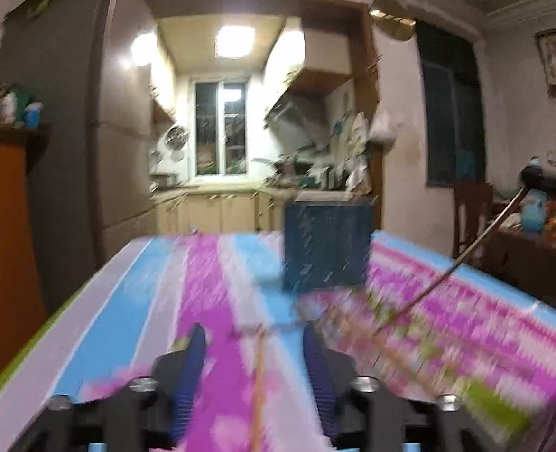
**Question:** How far is the surface at column 176, row 408 from where the picture was taken?
**Answer:** 0.06 m

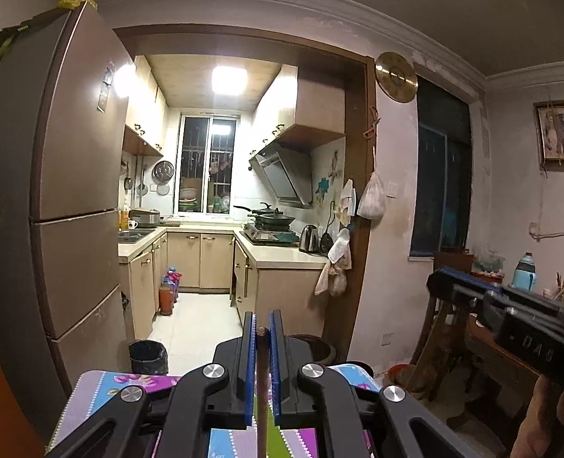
**Question:** How far is the surface at column 109, row 91 from where the picture was taken?
**Answer:** 0.75 m

